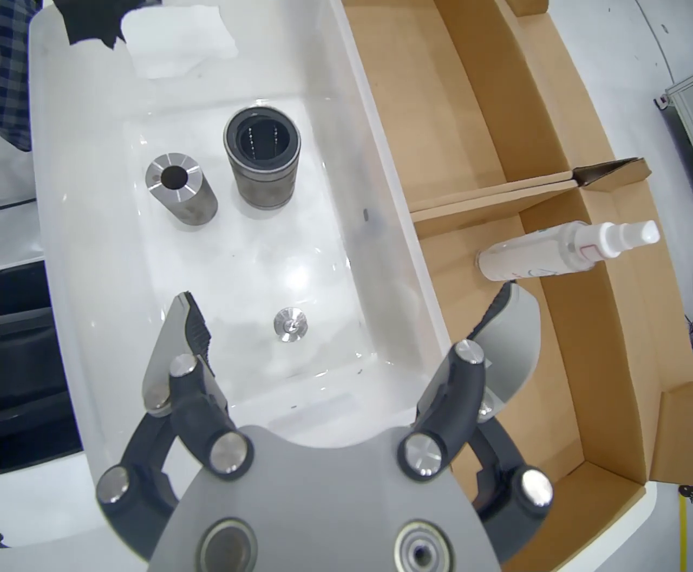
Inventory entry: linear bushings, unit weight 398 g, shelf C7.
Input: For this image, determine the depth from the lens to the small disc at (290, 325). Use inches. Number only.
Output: 9.2
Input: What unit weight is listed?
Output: The listed unit weight is 398 g.
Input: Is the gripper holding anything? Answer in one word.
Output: No
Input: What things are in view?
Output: Metal cylinders, a small metal disc, a plastic bin, a cardboard box, a spray bottle and a gripper.
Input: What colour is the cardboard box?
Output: The cardboard box is brown.
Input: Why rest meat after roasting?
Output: Resting lets the juices settle back through the meat so it stays moist when cut.
